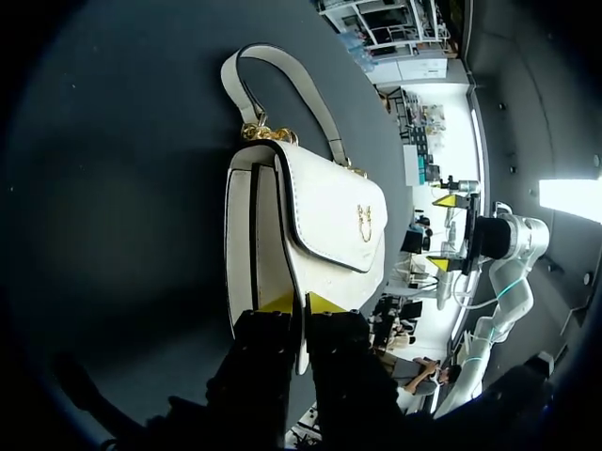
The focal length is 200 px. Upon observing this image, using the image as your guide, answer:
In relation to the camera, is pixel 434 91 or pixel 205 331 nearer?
pixel 205 331

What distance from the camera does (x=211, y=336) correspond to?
0.109 metres

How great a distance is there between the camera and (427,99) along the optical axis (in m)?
3.461

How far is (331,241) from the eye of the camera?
12.2cm

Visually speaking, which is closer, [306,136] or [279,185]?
[279,185]

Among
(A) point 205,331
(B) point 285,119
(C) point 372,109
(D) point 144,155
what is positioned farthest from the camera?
(C) point 372,109

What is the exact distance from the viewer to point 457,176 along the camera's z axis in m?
3.525

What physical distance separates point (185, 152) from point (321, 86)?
0.214 meters

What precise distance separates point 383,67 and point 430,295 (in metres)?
4.442

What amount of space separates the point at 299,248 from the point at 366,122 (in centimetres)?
41.0

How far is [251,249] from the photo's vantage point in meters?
0.115

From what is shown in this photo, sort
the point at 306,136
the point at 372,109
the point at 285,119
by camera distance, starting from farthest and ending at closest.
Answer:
the point at 372,109 > the point at 306,136 > the point at 285,119

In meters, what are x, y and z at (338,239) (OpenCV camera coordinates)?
(0.025, 0.010, 0.129)

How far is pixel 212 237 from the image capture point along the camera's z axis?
114 mm

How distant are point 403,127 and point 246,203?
206.22 inches

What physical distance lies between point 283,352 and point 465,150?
535.8 cm

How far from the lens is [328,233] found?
0.121 metres

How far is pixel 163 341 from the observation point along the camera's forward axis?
8.0 centimetres

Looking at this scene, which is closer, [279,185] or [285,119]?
[279,185]

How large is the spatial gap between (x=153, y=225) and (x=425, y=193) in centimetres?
535.4

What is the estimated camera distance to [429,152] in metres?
3.810

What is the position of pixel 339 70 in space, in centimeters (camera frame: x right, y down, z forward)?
(6.9, -27.5, 27.6)

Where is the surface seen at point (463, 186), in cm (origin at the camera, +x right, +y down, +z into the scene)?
(126.0, -28.8, 114.5)
